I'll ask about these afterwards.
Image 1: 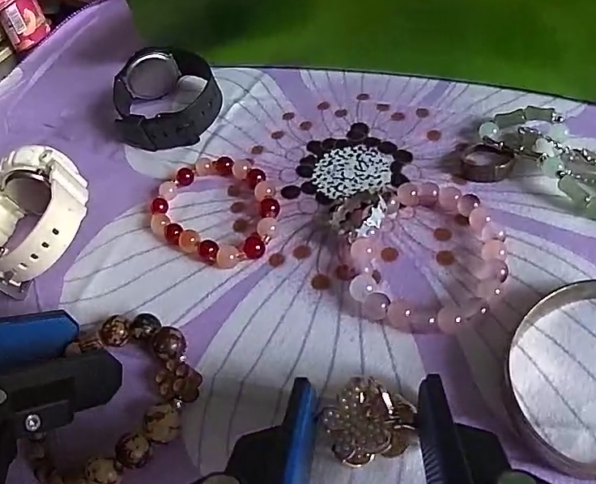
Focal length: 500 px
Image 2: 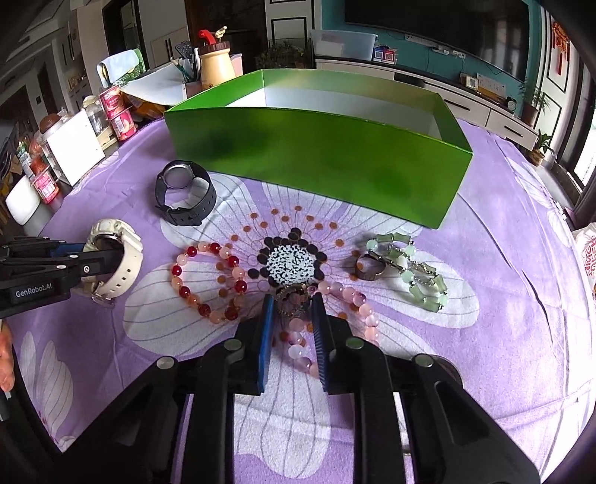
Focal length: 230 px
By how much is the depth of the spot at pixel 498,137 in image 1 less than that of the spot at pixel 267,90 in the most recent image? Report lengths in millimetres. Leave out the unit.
138
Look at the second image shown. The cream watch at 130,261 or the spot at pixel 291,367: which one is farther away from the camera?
cream watch at 130,261
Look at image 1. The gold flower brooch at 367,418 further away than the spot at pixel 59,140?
No
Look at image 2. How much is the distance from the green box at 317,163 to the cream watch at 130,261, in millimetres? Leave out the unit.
156
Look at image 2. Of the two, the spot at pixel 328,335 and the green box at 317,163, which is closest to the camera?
spot at pixel 328,335
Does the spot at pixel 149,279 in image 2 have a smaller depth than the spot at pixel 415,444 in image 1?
No
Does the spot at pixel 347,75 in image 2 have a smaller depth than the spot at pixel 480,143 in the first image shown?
No
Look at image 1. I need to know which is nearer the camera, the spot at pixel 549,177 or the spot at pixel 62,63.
spot at pixel 549,177
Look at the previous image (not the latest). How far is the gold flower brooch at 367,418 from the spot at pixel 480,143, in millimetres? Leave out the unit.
118
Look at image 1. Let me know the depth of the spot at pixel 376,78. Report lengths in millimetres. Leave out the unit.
233
